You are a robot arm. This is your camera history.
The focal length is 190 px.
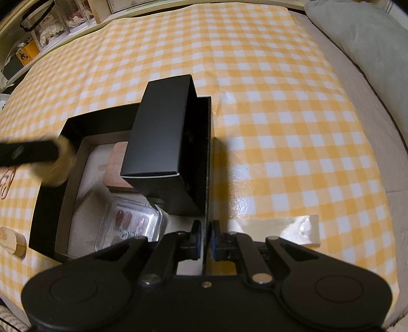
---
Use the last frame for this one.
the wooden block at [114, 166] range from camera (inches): 8.4
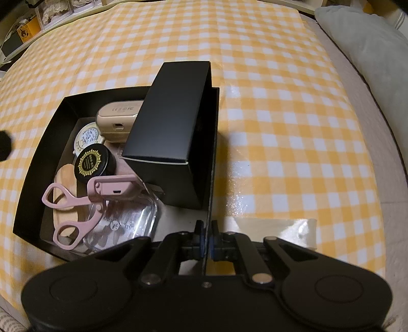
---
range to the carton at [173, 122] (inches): 4.3
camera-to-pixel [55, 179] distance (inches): 6.8
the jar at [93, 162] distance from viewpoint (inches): 6.7
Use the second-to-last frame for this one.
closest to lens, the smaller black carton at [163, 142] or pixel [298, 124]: smaller black carton at [163, 142]
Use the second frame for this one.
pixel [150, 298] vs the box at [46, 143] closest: pixel [150, 298]
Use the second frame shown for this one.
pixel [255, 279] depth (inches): 2.1
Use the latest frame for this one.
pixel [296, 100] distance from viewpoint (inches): 9.5
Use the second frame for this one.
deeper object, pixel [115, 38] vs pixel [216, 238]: pixel [115, 38]
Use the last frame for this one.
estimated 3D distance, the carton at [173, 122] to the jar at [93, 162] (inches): 4.6
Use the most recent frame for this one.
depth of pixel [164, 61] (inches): 10.5
